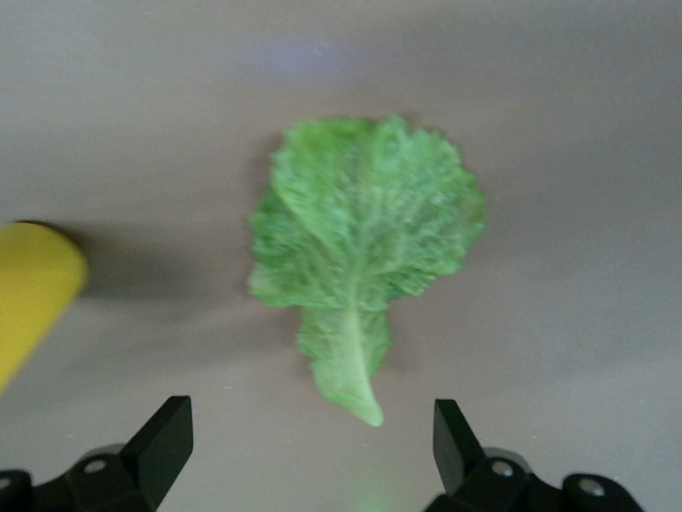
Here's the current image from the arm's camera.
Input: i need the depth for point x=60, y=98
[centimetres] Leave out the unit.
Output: 17.7
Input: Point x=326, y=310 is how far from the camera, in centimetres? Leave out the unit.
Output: 21.9
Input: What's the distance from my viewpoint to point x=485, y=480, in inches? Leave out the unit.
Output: 3.9
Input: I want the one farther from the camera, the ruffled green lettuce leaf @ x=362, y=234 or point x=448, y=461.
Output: ruffled green lettuce leaf @ x=362, y=234
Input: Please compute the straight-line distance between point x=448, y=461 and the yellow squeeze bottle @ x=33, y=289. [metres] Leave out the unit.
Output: 0.181
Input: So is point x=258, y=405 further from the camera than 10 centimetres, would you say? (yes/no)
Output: yes
